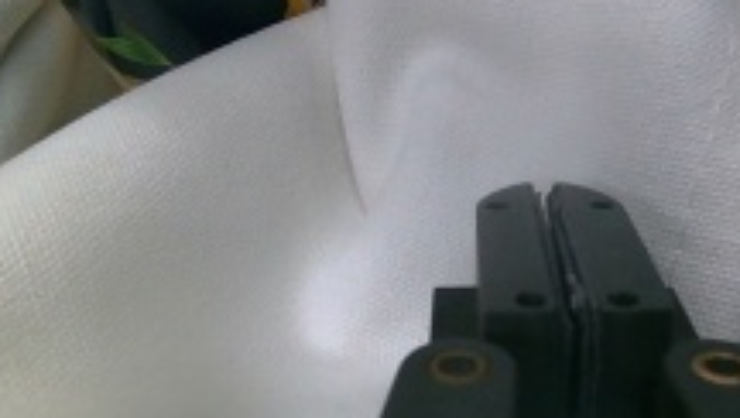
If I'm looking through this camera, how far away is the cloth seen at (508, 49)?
Close to 106 millimetres.
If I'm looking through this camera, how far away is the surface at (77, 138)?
Close to 123 millimetres.
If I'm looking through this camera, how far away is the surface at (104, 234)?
Close to 116 millimetres.
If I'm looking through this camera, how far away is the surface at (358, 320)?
Close to 105 millimetres.
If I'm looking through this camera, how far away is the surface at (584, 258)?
Close to 81 millimetres.
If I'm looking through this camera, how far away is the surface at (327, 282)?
Close to 112 millimetres.
